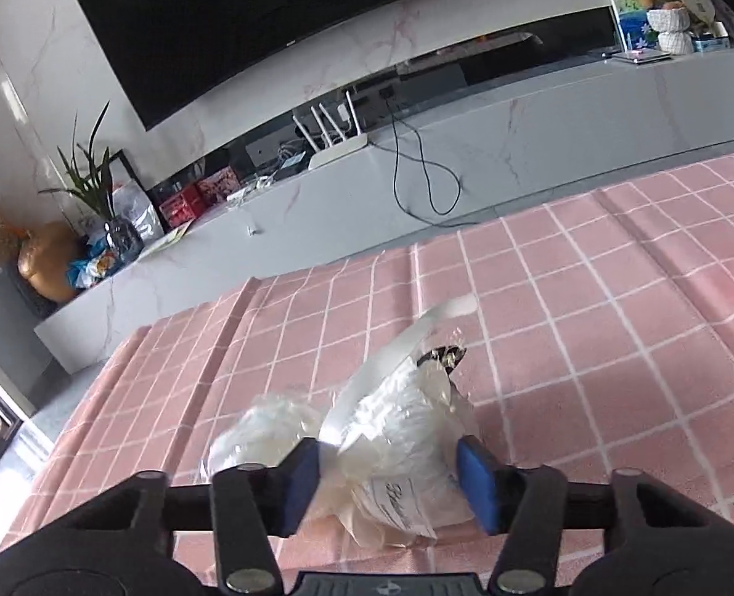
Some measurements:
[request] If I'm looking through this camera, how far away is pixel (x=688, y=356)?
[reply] 18cm
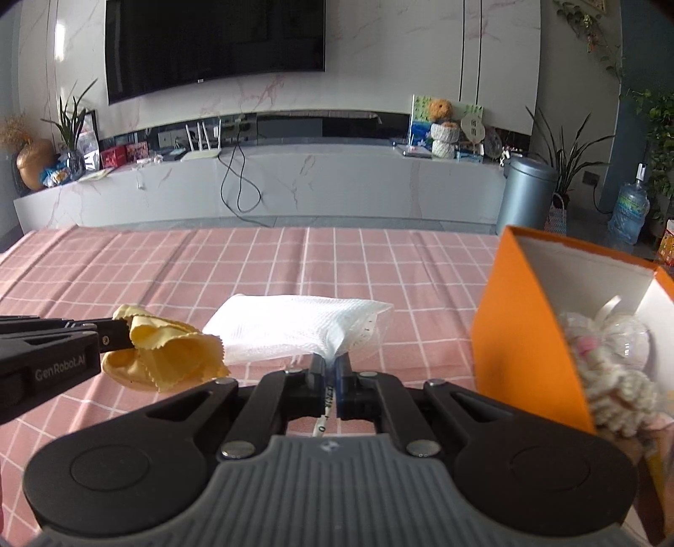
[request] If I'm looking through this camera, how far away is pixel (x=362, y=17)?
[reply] 111cm
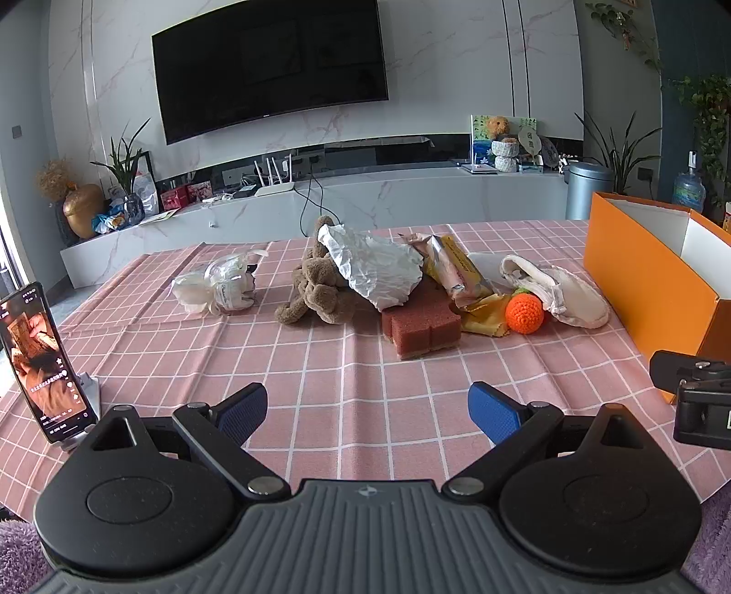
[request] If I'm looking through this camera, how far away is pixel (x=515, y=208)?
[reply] 157cm
